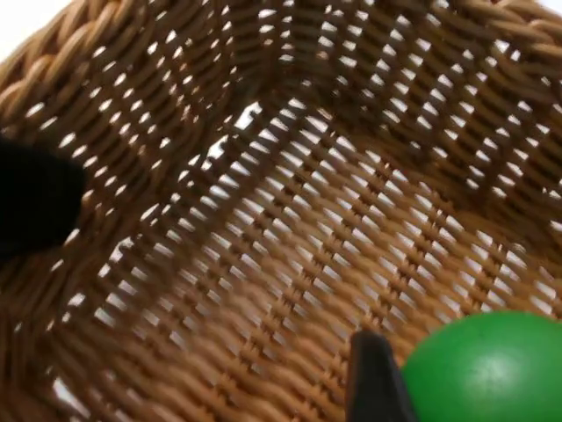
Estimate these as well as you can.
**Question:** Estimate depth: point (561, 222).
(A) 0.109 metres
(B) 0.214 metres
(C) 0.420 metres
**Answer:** (B) 0.214 metres

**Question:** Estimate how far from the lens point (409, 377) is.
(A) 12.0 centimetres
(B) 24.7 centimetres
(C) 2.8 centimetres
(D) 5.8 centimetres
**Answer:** (A) 12.0 centimetres

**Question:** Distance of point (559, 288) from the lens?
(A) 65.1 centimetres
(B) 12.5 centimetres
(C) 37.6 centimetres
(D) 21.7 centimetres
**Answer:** (D) 21.7 centimetres

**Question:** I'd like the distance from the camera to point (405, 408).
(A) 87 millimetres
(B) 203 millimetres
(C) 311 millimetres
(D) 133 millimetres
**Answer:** (A) 87 millimetres

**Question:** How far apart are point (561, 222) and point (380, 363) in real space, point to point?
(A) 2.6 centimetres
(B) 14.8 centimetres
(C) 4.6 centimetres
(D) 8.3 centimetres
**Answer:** (B) 14.8 centimetres

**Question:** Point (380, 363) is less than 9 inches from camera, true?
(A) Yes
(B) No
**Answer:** (A) Yes

